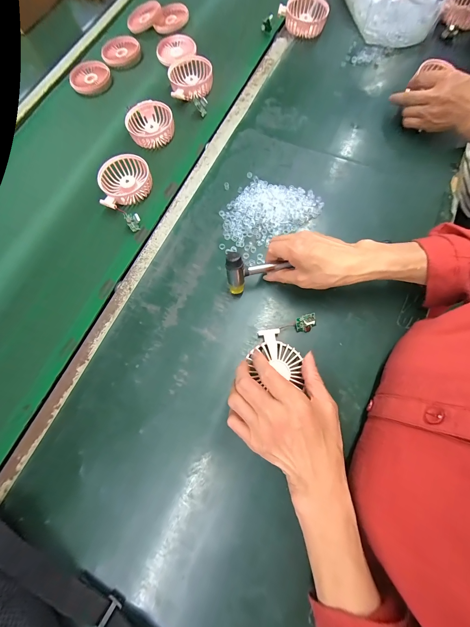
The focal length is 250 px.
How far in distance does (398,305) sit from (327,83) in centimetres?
47.3

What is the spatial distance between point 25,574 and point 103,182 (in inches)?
21.35

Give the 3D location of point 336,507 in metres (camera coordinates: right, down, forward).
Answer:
(0.094, 0.179, 0.228)

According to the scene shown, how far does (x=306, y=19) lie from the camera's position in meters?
0.530

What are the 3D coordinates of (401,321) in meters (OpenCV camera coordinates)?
(0.241, 0.011, 0.356)

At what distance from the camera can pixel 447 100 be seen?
38.6cm

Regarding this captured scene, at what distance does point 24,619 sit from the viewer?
250 millimetres

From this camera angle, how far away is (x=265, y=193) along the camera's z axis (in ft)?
1.353

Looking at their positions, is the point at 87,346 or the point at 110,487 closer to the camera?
the point at 110,487

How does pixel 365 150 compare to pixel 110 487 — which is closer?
pixel 110 487

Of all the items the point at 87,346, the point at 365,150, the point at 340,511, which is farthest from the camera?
the point at 365,150

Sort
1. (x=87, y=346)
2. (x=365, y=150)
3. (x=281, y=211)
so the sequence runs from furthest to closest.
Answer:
(x=365, y=150), (x=281, y=211), (x=87, y=346)

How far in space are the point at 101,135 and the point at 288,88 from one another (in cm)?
39.3

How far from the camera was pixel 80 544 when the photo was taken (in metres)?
0.291

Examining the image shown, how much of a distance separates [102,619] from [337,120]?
2.652 feet

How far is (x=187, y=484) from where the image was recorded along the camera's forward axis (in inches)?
12.12

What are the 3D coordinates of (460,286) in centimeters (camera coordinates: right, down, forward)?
(26.7, -3.2, 29.2)

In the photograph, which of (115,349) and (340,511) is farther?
(115,349)

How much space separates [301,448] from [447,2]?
2.919 ft

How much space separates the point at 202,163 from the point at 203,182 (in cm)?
5.2

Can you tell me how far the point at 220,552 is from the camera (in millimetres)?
280

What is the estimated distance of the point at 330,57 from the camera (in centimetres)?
52.1

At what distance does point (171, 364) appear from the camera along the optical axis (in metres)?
0.352
